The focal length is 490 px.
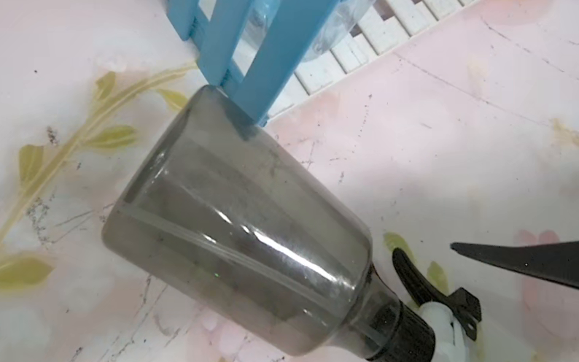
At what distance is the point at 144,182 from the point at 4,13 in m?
0.158

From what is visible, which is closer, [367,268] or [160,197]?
[160,197]

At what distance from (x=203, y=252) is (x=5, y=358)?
0.353 ft

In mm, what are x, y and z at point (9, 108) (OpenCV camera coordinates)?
(-150, -37, 254)

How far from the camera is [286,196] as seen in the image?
0.698 feet

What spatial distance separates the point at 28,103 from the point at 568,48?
1.364 ft

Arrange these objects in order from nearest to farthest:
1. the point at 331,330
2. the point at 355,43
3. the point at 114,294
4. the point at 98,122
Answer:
the point at 331,330 → the point at 114,294 → the point at 98,122 → the point at 355,43

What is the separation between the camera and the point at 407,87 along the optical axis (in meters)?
0.348

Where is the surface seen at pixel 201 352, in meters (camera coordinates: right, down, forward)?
(-0.045, 0.079, 0.253)

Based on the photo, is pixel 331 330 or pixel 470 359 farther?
pixel 470 359

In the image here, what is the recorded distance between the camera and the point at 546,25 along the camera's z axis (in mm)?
418

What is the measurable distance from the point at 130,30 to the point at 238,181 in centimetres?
14.3

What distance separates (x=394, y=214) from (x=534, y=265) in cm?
10.4

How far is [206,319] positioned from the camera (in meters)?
0.259

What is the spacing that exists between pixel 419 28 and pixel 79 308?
0.887ft

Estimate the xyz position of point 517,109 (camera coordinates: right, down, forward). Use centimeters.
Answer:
(17.3, -5.2, 37.7)

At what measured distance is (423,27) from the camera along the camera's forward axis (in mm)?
344

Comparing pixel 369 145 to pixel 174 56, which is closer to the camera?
pixel 174 56

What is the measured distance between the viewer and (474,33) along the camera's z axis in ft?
1.270

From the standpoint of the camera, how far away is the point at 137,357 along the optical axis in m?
0.243

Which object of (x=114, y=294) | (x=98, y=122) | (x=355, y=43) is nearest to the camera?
(x=114, y=294)

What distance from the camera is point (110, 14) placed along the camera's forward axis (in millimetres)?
288

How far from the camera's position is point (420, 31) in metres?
0.345
